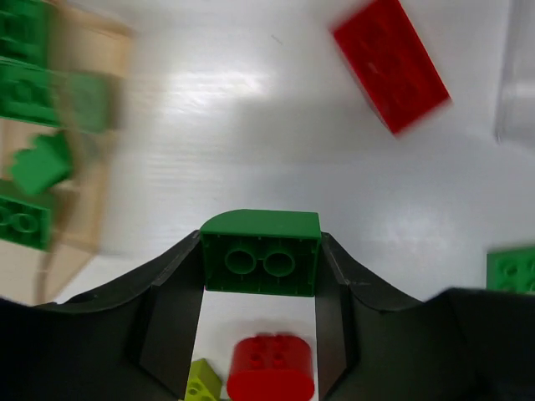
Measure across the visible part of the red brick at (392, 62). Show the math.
Real size ≈ 3.3 cm
Endpoints: (359, 81), (423, 46)
Apparent size = √((423 − 359)² + (81 − 46)²) = 73 px
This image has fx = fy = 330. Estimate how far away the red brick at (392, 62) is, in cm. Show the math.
Distance from the camera = focal length × real size ÷ apparent size = 330 × 3.3 ÷ 73 = 14.9 cm
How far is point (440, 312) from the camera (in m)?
0.034
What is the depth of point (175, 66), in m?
0.185
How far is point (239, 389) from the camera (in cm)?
23.3
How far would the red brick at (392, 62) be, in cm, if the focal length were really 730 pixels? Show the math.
Distance from the camera = focal length × real size ÷ apparent size = 730 × 3.3 ÷ 73 = 33.0 cm
